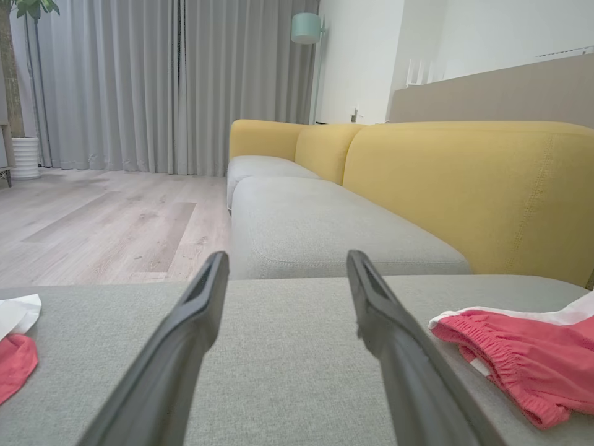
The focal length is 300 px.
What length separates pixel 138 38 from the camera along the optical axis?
3.111m

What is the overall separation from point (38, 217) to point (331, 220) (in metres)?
1.840

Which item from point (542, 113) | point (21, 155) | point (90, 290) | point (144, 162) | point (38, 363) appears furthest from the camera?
point (144, 162)

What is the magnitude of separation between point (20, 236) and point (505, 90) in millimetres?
2226

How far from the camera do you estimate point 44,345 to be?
27.0 centimetres

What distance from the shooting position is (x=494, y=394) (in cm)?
26.9

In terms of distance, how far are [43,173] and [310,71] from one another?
10.003 ft

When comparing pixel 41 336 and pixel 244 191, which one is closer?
pixel 41 336

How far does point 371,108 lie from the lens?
212.9 cm

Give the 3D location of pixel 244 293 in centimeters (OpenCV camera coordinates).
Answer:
(-7.1, 9.5, 39.9)

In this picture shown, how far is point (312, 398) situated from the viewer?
245 millimetres

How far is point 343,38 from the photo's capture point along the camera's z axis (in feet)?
8.858

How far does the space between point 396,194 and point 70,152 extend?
3.600 meters

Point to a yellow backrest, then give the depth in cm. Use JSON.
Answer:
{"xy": [477, 186], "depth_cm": 82.4}

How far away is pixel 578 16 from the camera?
1123 mm

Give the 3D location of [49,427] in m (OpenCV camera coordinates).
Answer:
(-0.176, 0.146, 0.194)

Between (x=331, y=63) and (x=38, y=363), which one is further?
(x=331, y=63)

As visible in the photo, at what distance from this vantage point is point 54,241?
1.394 meters
